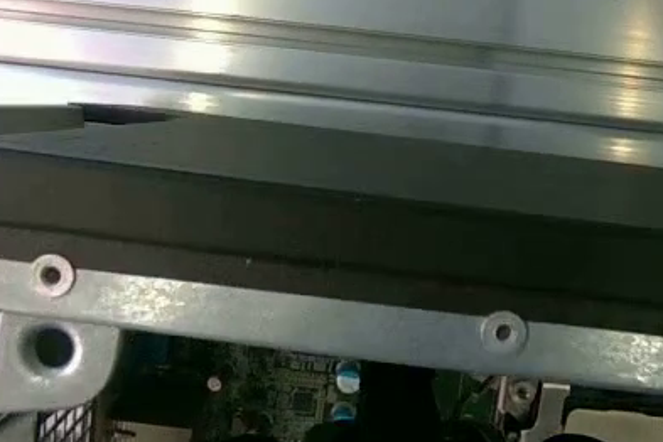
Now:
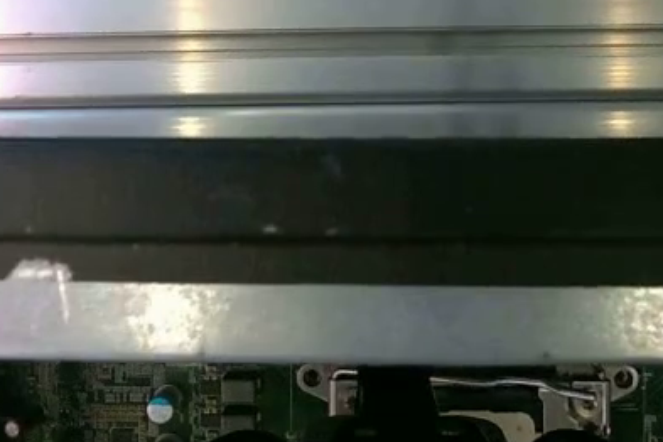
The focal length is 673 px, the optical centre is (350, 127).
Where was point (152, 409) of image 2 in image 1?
[341, 379]
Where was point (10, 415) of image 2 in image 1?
[208, 371]
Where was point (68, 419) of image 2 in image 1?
[254, 379]
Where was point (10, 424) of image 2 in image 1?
[213, 379]
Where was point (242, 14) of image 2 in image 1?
[438, 21]
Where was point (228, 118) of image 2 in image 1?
[412, 117]
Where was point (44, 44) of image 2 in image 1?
[247, 26]
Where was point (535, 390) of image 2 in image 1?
out of view
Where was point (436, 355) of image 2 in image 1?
on the gripper
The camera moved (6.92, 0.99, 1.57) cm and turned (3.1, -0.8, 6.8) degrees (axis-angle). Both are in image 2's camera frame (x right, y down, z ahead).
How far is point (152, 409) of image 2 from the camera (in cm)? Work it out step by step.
In image 1: (341, 379)
Lens distortion: small
With the camera's turn undone = (341, 379) rotated by (-3.1, 0.8, -6.8) degrees = (383, 420)
Shift in x = 383 - 152 = 231 px
Pixels from centre = 383 - 350 = 33 px
Depth = (focal length · move right - pixels from centre · move ahead) / shift = (673 · 6.92 - 33 · 1.57) / 231 = (4657.16 - 51.81) / 231 = 4605.35 / 231 = 19.9 cm
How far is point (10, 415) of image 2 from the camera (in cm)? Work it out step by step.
In image 1: (208, 371)
Lens distortion: small
With the camera's turn undone = (208, 371) rotated by (-3.1, 0.8, -6.8) degrees = (247, 427)
Shift in x = 247 - 10 = 237 px
Pixels from centre = 247 - 350 = -103 px
Depth = (focal length · move right - pixels from centre · move ahead) / shift = (673 · 6.92 - (-103) · 1.57) / 237 = (4657.16 - (-161.71)) / 237 = 4818.87 / 237 = 20.3 cm
